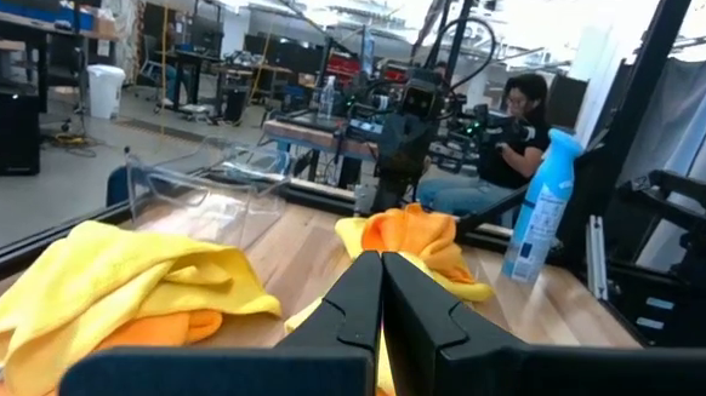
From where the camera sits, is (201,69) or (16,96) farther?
(201,69)

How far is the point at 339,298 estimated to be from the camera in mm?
75

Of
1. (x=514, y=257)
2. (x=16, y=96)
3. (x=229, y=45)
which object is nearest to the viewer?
(x=514, y=257)

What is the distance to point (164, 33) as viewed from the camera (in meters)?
4.669

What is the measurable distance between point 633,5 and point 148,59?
5.442 metres

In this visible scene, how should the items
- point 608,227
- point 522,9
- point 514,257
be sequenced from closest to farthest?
point 514,257, point 608,227, point 522,9

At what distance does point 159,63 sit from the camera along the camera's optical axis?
4.783m

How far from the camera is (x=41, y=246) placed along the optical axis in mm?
420

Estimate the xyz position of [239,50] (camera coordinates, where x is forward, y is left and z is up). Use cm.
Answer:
(477.2, 138.0, 179.9)

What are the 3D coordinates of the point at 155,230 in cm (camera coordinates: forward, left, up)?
(51.6, 26.2, -4.4)

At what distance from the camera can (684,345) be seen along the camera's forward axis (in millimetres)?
737

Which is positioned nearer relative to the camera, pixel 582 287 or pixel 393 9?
pixel 582 287

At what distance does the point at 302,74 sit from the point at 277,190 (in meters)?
4.335

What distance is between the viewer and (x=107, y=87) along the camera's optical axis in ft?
13.783

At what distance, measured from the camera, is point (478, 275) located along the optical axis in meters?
0.634

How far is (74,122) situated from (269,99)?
2.069 m

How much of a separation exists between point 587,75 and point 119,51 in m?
5.341

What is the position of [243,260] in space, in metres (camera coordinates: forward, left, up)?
(0.432, 0.121, -0.070)

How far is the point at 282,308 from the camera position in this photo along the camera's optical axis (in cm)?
43.5

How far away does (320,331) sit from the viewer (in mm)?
63

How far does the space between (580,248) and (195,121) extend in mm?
4756

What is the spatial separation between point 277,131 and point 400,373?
180.8cm

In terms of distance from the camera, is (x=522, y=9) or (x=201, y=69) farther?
(x=201, y=69)
